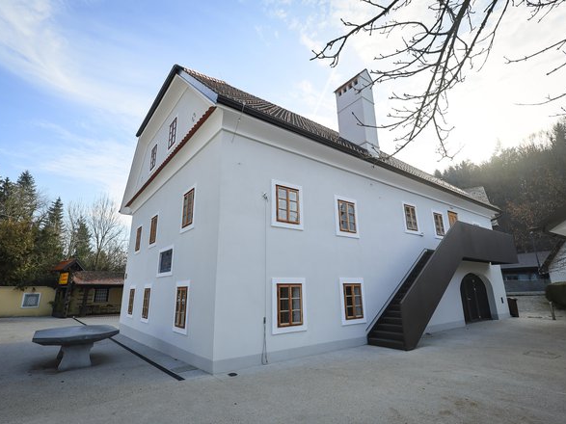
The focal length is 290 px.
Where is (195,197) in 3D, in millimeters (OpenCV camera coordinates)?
(-2716, -470, 8865)

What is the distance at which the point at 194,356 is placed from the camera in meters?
7.24

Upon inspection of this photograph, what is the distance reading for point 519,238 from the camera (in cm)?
3987

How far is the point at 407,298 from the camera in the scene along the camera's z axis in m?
8.87

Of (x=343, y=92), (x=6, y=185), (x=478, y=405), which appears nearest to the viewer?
(x=478, y=405)

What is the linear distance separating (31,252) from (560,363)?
98.4ft

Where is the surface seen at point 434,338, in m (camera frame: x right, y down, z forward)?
(5.35, 4.48, 10.26)

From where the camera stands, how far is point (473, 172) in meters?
41.4

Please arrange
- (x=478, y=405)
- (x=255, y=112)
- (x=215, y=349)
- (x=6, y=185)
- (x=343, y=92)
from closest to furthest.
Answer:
1. (x=478, y=405)
2. (x=215, y=349)
3. (x=255, y=112)
4. (x=343, y=92)
5. (x=6, y=185)

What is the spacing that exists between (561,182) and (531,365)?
63.2ft

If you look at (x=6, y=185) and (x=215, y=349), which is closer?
(x=215, y=349)

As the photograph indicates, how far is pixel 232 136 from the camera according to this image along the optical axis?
8.02m

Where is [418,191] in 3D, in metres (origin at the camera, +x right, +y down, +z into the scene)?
(6.40, -0.99, 13.65)

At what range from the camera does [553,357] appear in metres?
7.39

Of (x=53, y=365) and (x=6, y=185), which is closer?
(x=53, y=365)

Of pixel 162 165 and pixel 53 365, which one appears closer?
pixel 53 365

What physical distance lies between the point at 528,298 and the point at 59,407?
31.9m

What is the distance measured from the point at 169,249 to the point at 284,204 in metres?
4.58

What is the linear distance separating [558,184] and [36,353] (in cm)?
2930

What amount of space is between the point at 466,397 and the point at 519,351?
495cm

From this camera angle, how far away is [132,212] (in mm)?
16249

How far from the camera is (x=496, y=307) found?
15550mm

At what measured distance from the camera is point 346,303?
363 inches
